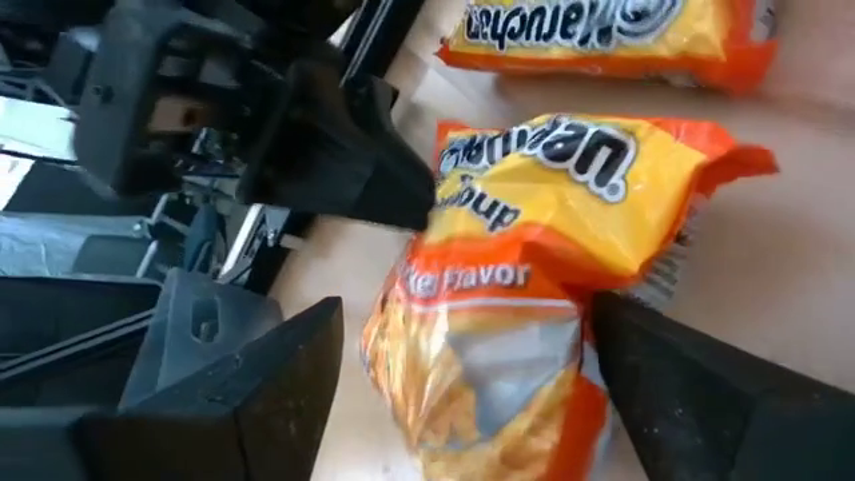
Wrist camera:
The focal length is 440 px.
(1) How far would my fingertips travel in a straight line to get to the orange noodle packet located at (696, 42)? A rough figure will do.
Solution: 9 centimetres
